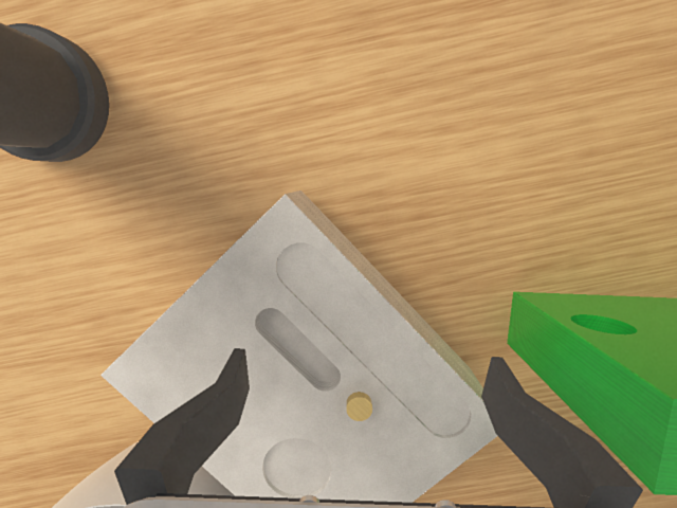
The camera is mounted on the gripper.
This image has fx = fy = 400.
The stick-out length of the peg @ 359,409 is 0.6 cm.
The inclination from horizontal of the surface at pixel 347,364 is 0 deg.
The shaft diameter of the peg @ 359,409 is 1.6 cm.
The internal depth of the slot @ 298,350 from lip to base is 1.1 cm.
